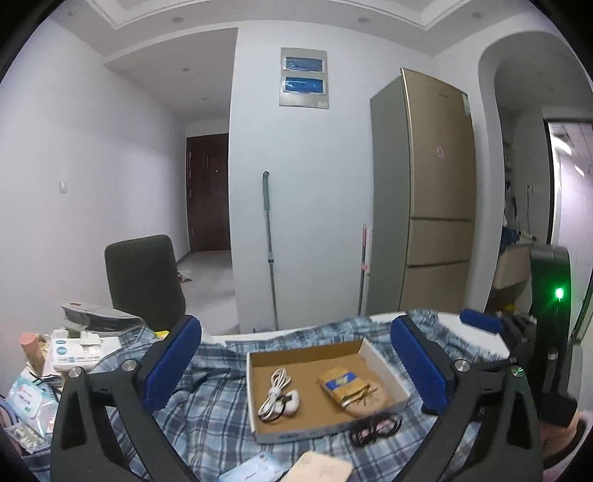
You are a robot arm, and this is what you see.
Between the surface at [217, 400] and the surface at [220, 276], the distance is 281.5 centimetres.
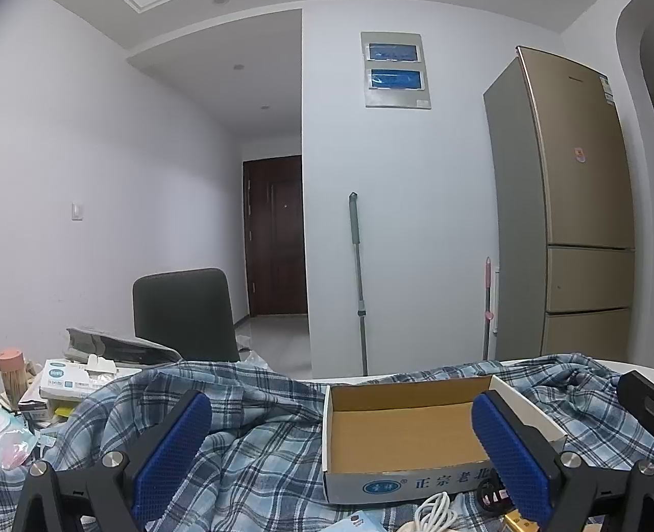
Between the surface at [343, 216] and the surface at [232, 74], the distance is 182.6 centimetres.
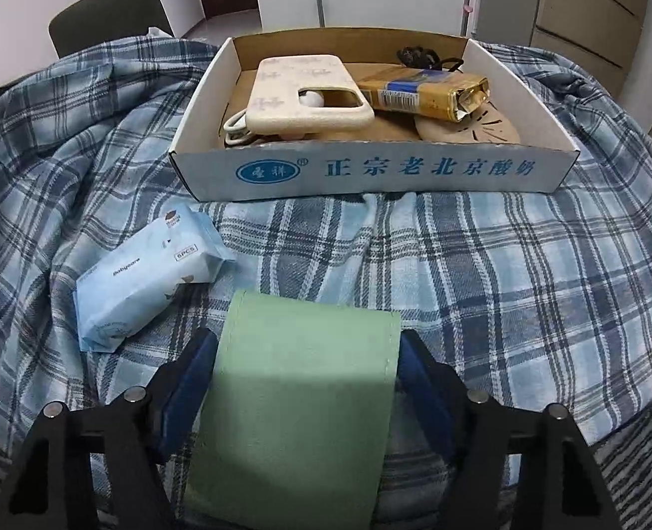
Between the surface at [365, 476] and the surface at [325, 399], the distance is 3.3 centimetres.
